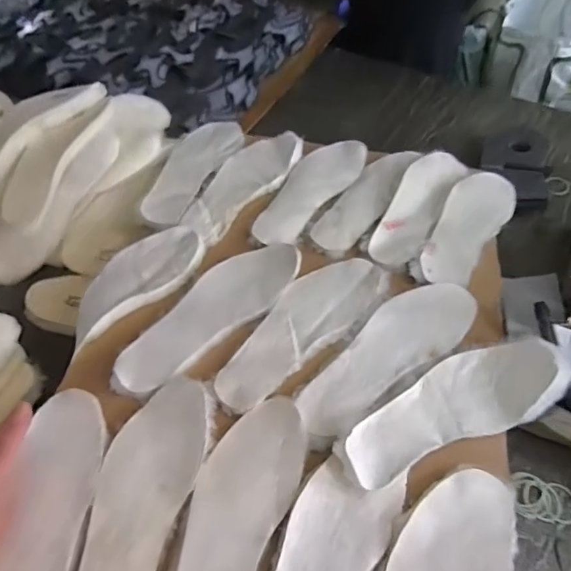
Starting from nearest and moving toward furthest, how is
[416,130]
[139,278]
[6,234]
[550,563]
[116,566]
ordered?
[116,566] → [550,563] → [139,278] → [6,234] → [416,130]

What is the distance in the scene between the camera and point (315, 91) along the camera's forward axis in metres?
1.103

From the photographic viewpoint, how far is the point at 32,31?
118.6 centimetres

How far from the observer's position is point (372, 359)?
2.024 ft

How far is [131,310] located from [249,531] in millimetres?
305

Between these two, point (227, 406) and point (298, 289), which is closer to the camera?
point (227, 406)

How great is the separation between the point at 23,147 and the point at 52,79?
0.332 m

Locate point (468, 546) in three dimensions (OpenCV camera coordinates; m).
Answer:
(0.174, 0.249, 0.495)

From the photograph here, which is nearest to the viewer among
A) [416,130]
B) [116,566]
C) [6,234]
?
[116,566]

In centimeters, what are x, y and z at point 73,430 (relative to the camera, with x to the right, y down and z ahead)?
(-22.2, 15.2, 55.3)

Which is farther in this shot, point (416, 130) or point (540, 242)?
point (416, 130)

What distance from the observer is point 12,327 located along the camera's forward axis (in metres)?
0.670

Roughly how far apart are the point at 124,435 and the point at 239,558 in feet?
0.564

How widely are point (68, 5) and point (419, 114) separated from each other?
2.761 ft

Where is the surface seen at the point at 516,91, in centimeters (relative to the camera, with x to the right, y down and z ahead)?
(64.1, -53.9, 144.5)

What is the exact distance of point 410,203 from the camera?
799 millimetres

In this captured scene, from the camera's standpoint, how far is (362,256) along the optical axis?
740mm

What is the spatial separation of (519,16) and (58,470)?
1.588 metres

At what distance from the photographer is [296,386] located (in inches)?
23.64

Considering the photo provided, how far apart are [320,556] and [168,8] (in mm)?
1155

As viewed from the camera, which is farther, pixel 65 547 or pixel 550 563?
pixel 550 563

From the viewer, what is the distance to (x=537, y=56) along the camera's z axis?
1350 mm

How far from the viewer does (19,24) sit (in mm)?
1231
